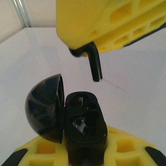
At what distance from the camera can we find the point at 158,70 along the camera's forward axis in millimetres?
296

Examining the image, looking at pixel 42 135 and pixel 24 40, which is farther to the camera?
pixel 24 40

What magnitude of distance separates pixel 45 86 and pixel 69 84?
232mm

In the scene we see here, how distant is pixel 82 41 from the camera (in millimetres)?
66

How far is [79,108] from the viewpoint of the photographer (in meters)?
0.078

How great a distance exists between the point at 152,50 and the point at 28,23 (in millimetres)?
580

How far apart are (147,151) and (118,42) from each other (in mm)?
62

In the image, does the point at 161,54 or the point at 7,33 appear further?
the point at 7,33

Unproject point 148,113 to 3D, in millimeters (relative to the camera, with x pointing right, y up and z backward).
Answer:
(107, -51, -221)

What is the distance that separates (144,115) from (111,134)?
0.563 feet

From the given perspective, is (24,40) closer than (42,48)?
No

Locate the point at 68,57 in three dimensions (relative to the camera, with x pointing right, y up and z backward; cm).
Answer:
(-4.1, 7.2, -38.4)

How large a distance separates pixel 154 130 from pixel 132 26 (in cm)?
18.1

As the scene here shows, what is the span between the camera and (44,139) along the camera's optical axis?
0.070 meters

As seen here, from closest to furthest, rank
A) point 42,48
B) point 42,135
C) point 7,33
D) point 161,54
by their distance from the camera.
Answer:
point 42,135 < point 161,54 < point 42,48 < point 7,33

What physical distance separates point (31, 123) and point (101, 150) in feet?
0.113

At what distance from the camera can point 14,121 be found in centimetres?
24.4

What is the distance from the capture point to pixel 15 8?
0.607m

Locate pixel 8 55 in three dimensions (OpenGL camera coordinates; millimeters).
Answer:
(-243, 90, -442)

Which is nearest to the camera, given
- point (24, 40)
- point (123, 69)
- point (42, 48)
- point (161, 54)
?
point (123, 69)

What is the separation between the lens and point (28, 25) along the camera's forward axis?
665 millimetres

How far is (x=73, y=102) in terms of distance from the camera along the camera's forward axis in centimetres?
8.4

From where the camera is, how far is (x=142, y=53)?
0.354 metres
